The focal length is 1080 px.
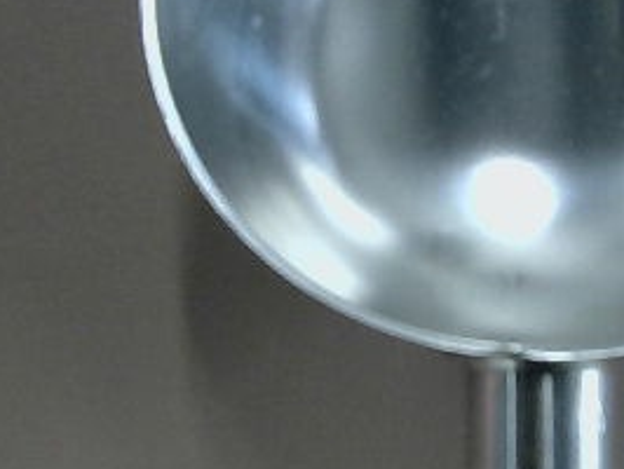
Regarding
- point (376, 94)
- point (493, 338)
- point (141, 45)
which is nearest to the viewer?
point (493, 338)

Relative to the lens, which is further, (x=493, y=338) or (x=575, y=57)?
(x=575, y=57)

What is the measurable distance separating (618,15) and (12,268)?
110mm

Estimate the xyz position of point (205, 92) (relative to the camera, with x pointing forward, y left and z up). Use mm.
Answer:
(149, 14, 19)

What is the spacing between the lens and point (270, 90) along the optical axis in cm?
15.9

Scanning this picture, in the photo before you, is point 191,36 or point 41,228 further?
point 41,228

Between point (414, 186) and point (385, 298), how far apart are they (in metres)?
0.023

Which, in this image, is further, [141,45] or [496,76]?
[141,45]

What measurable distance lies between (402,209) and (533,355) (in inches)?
1.28

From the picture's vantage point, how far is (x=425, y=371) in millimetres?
186

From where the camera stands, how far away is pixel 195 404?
19.1 cm

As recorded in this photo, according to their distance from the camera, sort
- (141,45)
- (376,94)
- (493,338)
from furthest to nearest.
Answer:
(141,45) → (376,94) → (493,338)

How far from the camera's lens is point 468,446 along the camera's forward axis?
0.185 m

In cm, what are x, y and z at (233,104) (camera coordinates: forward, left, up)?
(15.3, 1.1, 1.8)

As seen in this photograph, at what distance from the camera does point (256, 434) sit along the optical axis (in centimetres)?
19.0

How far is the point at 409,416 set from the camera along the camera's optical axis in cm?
18.6

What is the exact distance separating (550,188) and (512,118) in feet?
0.040

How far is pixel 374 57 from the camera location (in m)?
0.165

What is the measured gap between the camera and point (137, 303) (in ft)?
0.632

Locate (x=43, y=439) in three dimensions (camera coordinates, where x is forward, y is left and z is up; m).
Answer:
(0.194, 0.047, -0.036)

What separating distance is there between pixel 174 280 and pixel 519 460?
0.075 meters

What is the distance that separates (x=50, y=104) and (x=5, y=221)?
0.071 feet

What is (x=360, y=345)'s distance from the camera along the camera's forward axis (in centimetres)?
18.7
